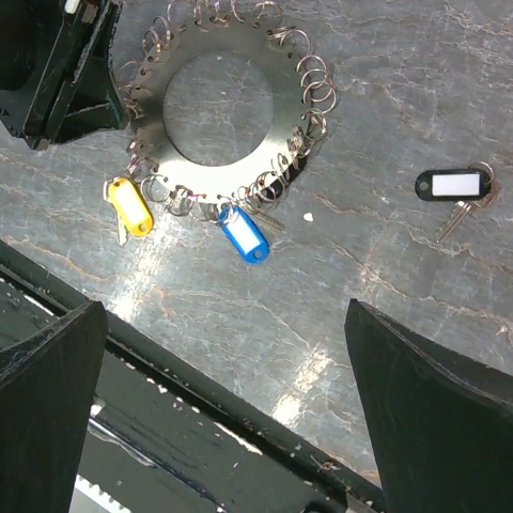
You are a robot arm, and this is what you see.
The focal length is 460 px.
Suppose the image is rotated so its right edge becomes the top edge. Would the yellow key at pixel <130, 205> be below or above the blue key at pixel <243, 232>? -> Below.
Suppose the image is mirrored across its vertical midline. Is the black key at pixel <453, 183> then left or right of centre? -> Left.
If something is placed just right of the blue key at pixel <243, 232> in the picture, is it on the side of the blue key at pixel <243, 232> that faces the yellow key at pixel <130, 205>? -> No.
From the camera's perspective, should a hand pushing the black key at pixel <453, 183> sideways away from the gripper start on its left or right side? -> Left.
